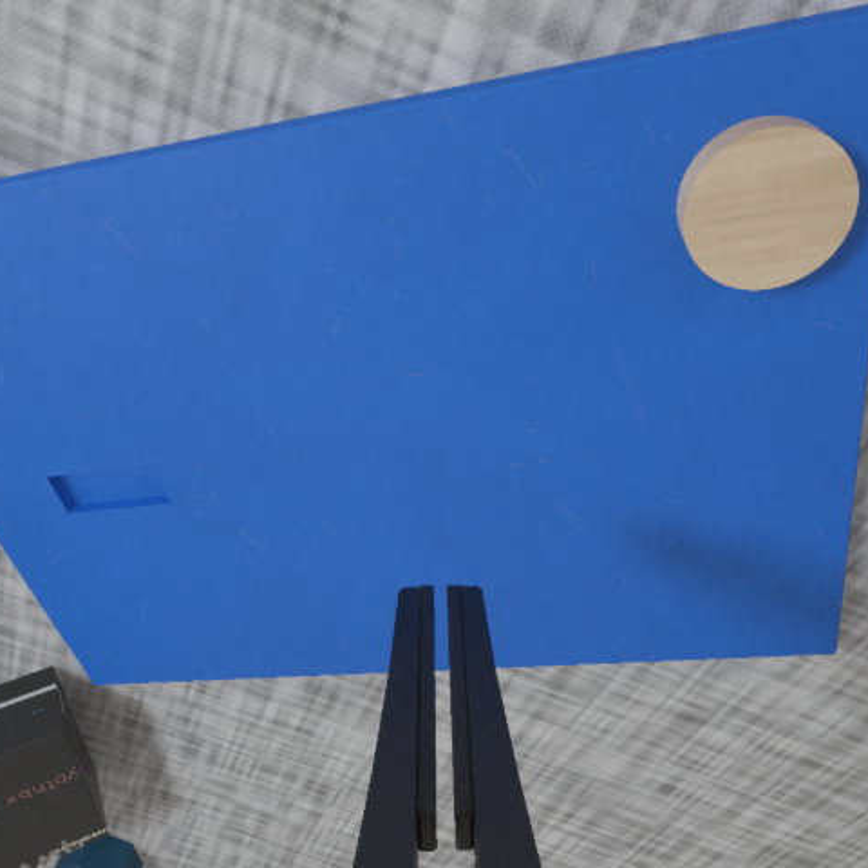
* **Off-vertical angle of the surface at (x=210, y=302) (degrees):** 90
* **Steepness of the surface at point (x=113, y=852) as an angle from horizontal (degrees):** 90
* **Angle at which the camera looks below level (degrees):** 55
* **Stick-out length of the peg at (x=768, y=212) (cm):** 0.7
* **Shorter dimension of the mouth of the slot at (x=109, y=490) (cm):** 1.1
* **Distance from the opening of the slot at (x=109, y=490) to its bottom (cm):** 0.3
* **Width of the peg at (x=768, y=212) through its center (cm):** 2.6
